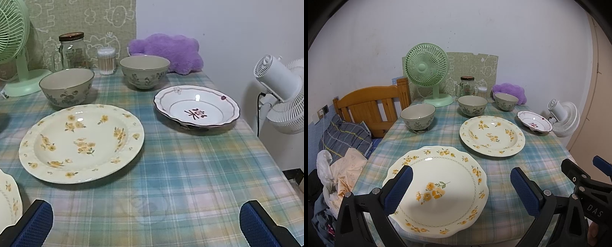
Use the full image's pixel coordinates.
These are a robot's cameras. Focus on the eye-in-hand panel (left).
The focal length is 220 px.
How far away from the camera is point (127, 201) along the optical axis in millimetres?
283

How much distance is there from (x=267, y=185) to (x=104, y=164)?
248 millimetres

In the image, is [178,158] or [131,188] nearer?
[131,188]

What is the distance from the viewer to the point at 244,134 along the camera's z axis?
418 millimetres

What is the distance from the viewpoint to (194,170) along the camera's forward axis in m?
0.335

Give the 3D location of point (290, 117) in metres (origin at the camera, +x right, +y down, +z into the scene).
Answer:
(0.445, -0.025, 0.625)

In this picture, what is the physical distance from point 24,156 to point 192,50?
56.4 cm

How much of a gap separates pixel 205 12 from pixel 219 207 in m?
0.637

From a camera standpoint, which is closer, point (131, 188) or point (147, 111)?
point (131, 188)

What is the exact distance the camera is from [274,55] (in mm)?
780

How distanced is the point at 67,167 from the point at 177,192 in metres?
0.166

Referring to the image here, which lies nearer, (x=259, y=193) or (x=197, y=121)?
(x=259, y=193)

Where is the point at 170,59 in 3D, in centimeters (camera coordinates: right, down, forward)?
(5.5, -19.3, 65.4)

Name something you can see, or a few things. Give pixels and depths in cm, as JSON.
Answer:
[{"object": "red motif", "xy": [197, 111], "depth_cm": 47.9}, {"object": "larger yellow-flower plate", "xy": [81, 142], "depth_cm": 38.0}, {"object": "white floor fan", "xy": [293, 96], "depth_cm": 63.9}]

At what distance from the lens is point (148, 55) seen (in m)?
0.610

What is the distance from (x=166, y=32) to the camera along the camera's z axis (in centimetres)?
70.4

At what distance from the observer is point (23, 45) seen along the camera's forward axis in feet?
1.584

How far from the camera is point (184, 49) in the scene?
2.159 feet
